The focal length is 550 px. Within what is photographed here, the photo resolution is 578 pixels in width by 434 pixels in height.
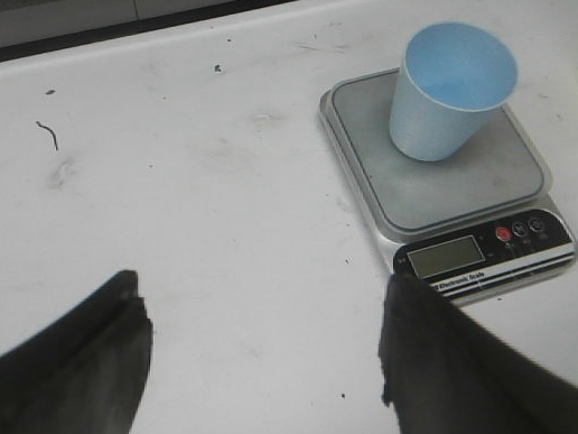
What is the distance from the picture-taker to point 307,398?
380 millimetres

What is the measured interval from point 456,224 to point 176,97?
257 millimetres

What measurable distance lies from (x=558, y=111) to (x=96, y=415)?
51.3 cm

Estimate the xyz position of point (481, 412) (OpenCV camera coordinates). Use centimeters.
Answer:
(2.8, 2.8, 8.2)

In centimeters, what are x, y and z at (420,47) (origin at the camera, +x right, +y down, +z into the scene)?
(9.1, -11.7, 37.8)

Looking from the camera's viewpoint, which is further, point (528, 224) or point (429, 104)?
point (528, 224)

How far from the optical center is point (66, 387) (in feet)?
0.264

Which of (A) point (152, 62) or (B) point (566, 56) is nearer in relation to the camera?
(A) point (152, 62)

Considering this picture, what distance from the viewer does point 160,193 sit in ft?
1.430

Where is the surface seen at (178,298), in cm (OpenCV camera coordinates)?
(-8.0, 5.9, 40.1)

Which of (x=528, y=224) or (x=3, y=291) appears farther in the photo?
(x=528, y=224)

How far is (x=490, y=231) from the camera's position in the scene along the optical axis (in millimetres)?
421

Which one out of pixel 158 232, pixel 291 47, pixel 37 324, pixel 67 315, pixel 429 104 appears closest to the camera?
pixel 67 315

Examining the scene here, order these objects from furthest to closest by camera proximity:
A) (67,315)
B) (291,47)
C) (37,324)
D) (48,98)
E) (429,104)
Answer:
(291,47), (48,98), (37,324), (429,104), (67,315)

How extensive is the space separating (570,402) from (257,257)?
0.350m

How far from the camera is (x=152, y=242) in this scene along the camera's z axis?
16.43 inches

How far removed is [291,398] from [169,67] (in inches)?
11.84

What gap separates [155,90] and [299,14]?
165 millimetres

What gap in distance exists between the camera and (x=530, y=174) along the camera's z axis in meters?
0.429

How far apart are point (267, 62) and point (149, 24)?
0.394 feet

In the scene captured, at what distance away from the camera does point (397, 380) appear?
0.371 feet

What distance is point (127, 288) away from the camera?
4.19 inches

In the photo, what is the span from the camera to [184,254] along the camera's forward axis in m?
0.416
